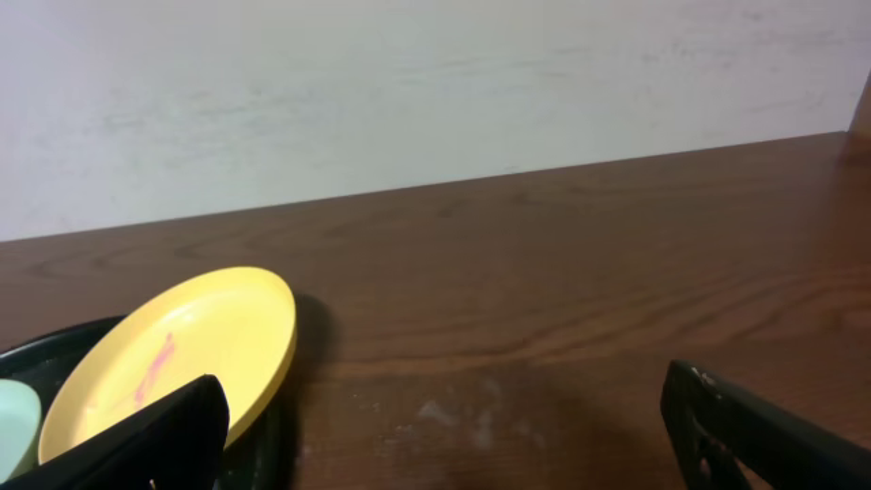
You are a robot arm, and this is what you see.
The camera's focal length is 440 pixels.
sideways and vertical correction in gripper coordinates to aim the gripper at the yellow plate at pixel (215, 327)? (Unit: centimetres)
Left by 18.3 centimetres, then down by 14.6 centimetres.
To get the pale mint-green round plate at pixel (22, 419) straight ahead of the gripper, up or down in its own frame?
Down.
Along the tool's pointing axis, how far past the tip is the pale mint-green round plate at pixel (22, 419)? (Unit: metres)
0.168 metres.
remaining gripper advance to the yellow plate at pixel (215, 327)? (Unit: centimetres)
23.3 centimetres.
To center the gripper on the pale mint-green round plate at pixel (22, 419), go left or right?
Left.
